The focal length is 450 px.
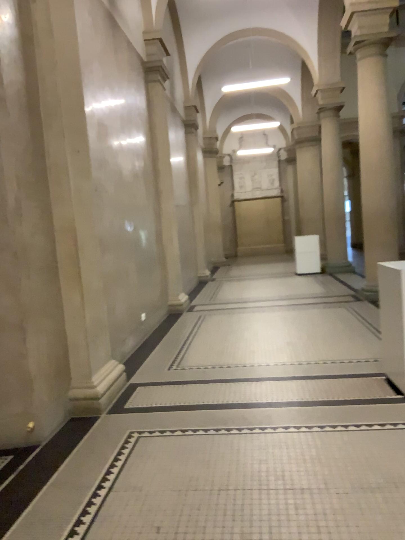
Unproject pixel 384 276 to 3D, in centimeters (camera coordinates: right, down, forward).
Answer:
(151, 7, 381)

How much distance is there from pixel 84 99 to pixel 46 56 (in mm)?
525

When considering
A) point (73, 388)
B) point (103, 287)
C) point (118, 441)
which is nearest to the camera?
point (118, 441)

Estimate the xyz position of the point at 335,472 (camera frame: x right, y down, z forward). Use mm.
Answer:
(736, 1138, 2533)

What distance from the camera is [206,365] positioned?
4.65 metres

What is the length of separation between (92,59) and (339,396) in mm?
3893

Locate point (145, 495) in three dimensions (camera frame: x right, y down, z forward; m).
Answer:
(-0.31, 1.23, 2.47)

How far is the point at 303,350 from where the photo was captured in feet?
15.8

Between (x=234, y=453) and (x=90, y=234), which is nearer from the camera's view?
(x=234, y=453)

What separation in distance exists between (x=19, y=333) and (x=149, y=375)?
5.44ft

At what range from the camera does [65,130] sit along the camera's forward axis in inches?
148

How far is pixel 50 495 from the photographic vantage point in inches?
100

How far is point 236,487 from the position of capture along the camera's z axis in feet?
8.08

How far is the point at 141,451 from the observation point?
9.73 feet

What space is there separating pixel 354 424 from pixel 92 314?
2.24m

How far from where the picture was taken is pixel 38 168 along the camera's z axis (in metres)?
3.44

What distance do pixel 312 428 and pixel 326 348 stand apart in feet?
5.97

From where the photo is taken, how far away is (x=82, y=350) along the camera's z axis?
3740mm

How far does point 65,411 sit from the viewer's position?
3.62 m

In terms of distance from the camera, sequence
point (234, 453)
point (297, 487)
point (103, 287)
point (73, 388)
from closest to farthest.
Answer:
point (297, 487)
point (234, 453)
point (73, 388)
point (103, 287)

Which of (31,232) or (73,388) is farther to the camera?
(73,388)

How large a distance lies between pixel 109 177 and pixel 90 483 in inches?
125

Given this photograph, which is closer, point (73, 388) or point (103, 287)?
point (73, 388)
